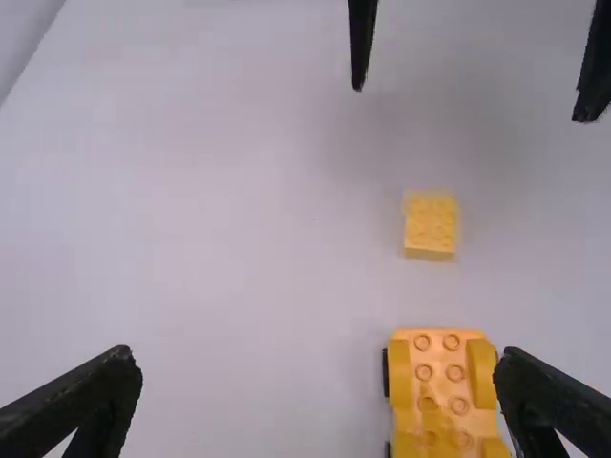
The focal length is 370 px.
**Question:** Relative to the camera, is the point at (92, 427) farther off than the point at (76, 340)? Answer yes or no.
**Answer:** No.

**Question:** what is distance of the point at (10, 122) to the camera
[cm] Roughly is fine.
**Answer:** 36 cm.

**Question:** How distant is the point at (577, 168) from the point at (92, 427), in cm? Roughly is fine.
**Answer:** 30 cm.

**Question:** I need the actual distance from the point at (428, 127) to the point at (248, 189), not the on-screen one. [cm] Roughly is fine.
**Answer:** 15 cm.

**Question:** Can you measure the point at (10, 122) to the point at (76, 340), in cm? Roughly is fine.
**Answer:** 25 cm.

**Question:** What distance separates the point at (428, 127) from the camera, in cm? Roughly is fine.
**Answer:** 29 cm.

